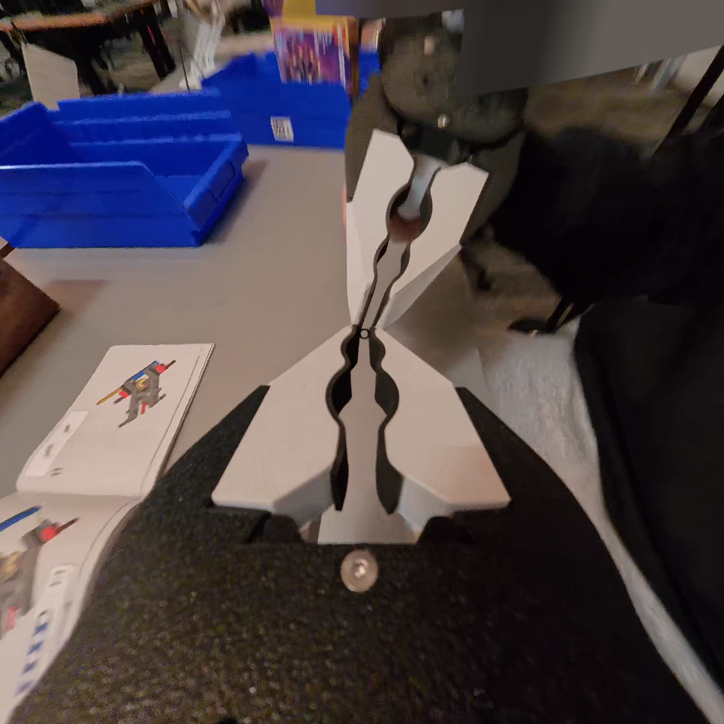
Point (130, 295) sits 0.341 m from the camera.
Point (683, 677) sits 0.183 m from the camera.
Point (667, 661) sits 0.190 m from the camera.
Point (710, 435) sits 0.176 m from the camera.
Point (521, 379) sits 0.322 m from the camera.
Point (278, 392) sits 0.094 m from the camera.
